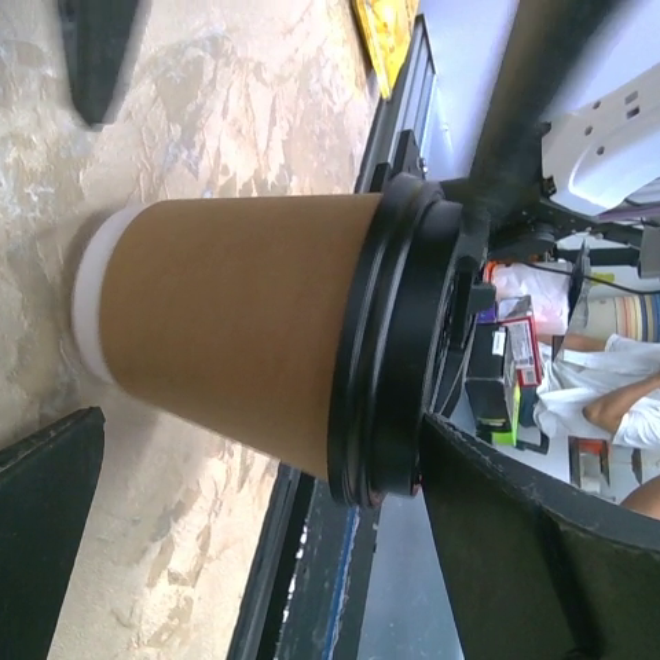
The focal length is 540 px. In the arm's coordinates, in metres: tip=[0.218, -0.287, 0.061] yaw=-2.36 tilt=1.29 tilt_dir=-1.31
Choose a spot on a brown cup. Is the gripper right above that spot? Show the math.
Brown cup: at (209, 301)
Spot straight below the gripper: (222, 422)
Gap right in the image ~ -0.023 m
Gap up in the image ~ 0.030 m
Image right, in the arm's axes = (cos(yaw), sin(yaw)) = (cos(-2.36), sin(-2.36)) = (-0.710, -0.704)
Image up, in the arm's axes = (-sin(yaw), cos(yaw)) = (0.704, -0.710)
Move = gap right * image right + gap up * image up = -0.023 * (-0.710, -0.704) + 0.030 * (0.704, -0.710) = (0.037, -0.005) m
New position = tip + move = (0.218, -0.287) + (0.037, -0.005) = (0.255, -0.292) m
Distance to move = sqrt(0.037**2 + (-0.005)**2) = 0.037 m
Lined up (within 0.02 m)? 0.037 >= 0.02, so no
